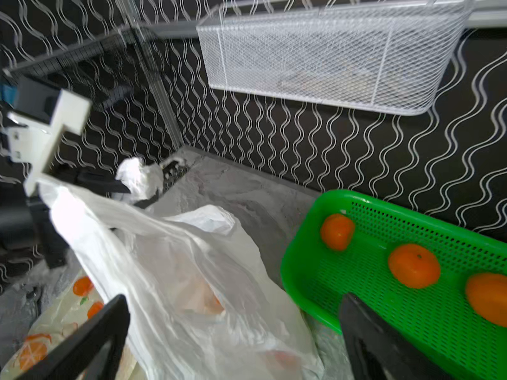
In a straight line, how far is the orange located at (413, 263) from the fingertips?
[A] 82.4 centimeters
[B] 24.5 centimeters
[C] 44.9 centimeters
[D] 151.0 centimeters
C
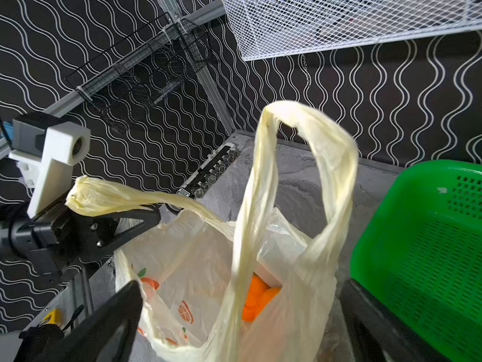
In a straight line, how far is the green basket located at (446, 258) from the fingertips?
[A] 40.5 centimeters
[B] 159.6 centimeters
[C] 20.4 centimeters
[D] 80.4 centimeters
A
